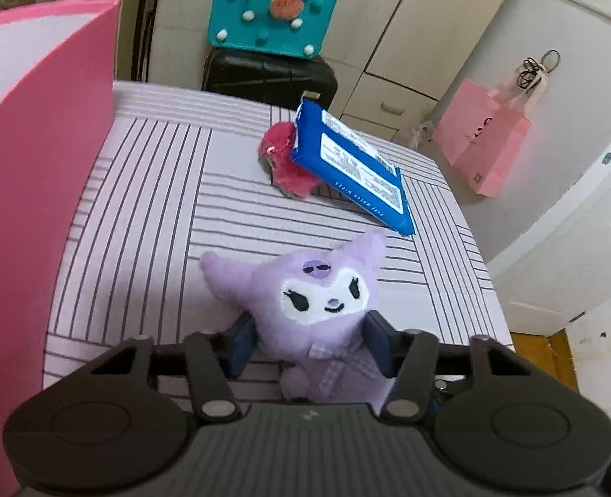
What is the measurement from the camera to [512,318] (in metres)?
1.078

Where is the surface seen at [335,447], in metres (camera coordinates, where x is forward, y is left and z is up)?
(0.047, -0.005, -0.035)

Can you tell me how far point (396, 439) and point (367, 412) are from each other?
1.0 cm

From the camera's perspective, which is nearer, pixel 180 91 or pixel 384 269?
pixel 384 269

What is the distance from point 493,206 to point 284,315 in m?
0.857

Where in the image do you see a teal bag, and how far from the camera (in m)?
(272, 18), 0.607 m

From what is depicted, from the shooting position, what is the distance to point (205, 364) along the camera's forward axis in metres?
0.082

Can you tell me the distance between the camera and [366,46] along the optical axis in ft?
2.788

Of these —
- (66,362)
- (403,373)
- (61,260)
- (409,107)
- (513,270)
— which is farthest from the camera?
(409,107)

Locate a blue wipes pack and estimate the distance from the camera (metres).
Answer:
[354,165], 0.235 metres

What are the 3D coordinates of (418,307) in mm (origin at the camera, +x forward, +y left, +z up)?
(221, -84, -44)

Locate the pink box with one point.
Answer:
[32, 152]

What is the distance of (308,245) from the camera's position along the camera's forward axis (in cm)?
21.8

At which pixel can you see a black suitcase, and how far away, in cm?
[267,75], 69.4 cm

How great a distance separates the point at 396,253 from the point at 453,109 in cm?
86.1

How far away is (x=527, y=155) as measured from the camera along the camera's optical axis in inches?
26.14

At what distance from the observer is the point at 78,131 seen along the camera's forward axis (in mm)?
143

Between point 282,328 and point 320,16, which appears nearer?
point 282,328

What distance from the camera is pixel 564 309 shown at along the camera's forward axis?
1017 mm

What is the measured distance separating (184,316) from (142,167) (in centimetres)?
12.0

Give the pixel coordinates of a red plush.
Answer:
(282, 162)

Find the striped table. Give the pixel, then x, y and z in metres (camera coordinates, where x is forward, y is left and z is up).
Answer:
[145,220], at (0.181, 0.102, 0.018)

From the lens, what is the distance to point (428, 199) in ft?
1.035
